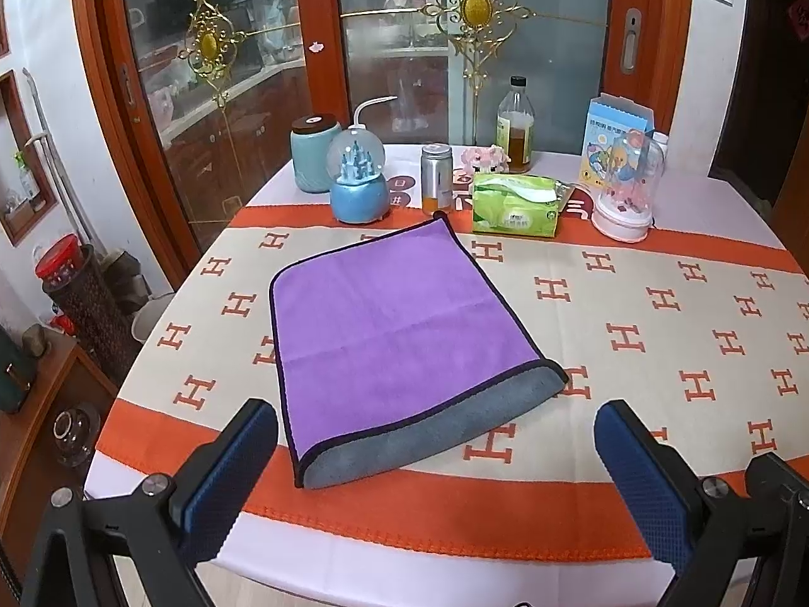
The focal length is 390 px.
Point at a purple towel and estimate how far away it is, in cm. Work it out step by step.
Pixel: (401, 352)
Opposite edges: (279, 388), (510, 308)
Apparent span = √((510 − 279)² + (388 − 308)²) = 244 px
Physical span ≈ 29.5 cm
Depth = focal length × physical span / apparent span = 390 × 29.5 / 244 = 47.2 cm
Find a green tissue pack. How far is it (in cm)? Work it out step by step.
Pixel: (509, 203)
Opposite edges: (473, 201), (562, 207)
Apparent span = √((562 − 473)² + (207 − 201)²) = 89 px
Physical span ≈ 13.8 cm
Depth = focal length × physical span / apparent span = 390 × 13.8 / 89 = 60.5 cm
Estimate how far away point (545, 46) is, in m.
0.719
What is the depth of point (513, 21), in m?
0.684
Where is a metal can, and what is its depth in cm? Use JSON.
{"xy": [435, 158], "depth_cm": 58.7}
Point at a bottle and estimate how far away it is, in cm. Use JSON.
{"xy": [516, 115], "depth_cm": 68.7}
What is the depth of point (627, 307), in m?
0.487
